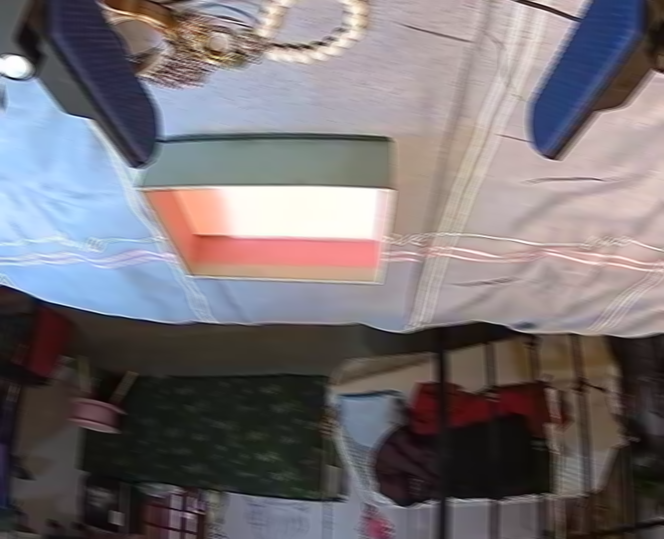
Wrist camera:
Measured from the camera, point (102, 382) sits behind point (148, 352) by 0.40 metres.
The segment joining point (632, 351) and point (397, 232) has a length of 1.58 metres.
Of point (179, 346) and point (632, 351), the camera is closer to point (632, 351).
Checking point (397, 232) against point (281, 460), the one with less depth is point (397, 232).
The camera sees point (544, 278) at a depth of 0.55 metres.
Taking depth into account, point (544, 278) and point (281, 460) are 2.30 metres apart.
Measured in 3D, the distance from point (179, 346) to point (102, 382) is 1.04 metres.
